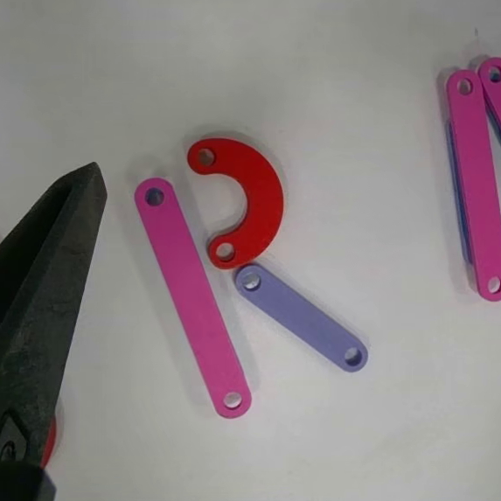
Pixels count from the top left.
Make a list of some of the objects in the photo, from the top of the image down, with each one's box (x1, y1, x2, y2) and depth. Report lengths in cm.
1. red curved piece: [187, 138, 284, 269], 29.5 cm
2. pink flat bar: [135, 178, 252, 418], 28.4 cm
3. purple flat bar: [234, 263, 367, 372], 30.1 cm

